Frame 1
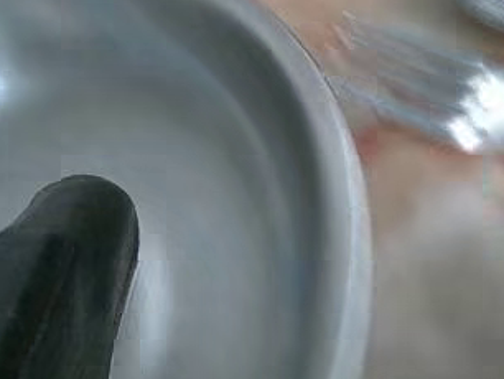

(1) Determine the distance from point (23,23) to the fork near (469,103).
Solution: 13.1 cm
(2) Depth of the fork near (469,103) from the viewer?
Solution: 13.6 cm
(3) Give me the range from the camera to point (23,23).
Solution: 19.7 cm
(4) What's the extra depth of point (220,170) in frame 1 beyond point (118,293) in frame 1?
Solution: 5.2 cm
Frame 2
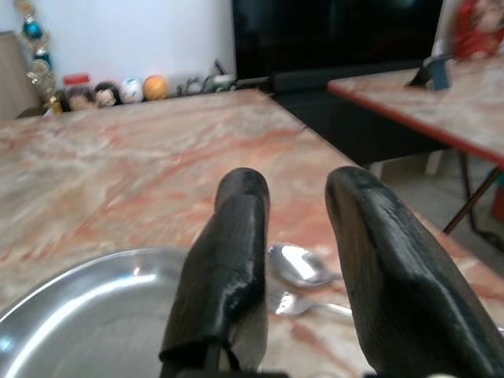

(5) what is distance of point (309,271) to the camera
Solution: 27.4 cm
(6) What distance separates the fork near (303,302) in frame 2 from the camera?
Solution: 26.4 cm
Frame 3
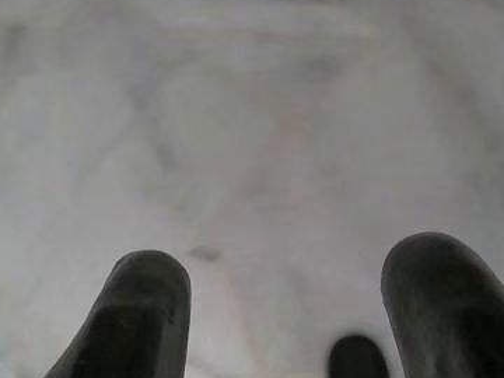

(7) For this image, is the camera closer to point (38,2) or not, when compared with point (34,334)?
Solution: nope
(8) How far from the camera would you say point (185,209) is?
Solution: 66.6 cm
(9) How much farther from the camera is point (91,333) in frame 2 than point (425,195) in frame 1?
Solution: 12.0 cm
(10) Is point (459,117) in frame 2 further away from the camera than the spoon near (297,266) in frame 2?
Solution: yep
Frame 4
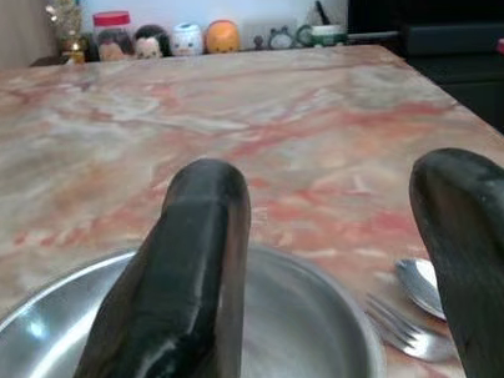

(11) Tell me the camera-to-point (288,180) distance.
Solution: 45.1 cm
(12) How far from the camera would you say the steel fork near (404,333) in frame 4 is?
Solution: 27.0 cm
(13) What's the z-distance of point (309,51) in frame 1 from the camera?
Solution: 15.0 cm
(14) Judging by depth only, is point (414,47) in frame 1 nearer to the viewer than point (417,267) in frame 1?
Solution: nope
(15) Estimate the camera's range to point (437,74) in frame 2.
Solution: 79.0 cm
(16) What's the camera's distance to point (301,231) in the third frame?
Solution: 64.6 cm
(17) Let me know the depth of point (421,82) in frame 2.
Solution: 83.6 cm
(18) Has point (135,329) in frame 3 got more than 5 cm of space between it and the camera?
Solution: yep
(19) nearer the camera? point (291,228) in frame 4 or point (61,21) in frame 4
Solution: point (291,228) in frame 4
